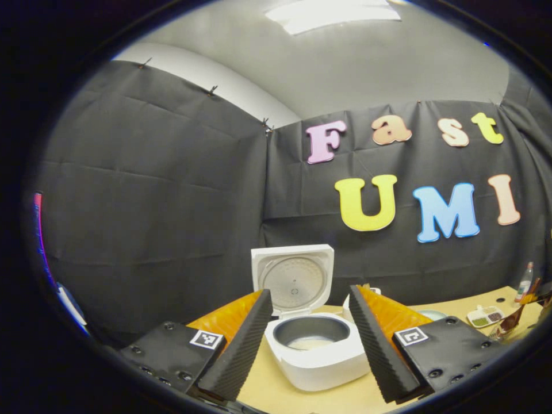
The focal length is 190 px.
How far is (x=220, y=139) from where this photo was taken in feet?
3.64

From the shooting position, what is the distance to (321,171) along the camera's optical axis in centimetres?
113.5

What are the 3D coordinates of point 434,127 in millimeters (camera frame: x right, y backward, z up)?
(924, -689, 565)

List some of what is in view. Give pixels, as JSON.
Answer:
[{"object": "white rice cooker", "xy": [317, 359]}]

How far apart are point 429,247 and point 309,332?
28.78 inches

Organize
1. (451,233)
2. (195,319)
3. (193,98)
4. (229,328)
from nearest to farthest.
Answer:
(229,328), (451,233), (195,319), (193,98)

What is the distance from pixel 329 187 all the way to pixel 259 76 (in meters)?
2.51

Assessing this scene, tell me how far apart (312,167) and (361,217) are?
50.8 centimetres

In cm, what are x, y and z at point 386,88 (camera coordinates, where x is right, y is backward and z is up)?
(148.5, -175.2, 198.6)

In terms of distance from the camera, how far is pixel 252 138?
1374 mm

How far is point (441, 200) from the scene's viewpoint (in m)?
0.65

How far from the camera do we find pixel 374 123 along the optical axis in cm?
95.7

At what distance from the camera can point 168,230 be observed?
0.77 meters

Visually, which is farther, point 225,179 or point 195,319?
point 225,179

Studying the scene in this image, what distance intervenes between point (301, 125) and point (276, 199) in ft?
2.37

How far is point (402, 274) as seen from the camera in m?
0.71

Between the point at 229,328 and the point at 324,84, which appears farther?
the point at 324,84

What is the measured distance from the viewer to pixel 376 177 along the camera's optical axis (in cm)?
89.5
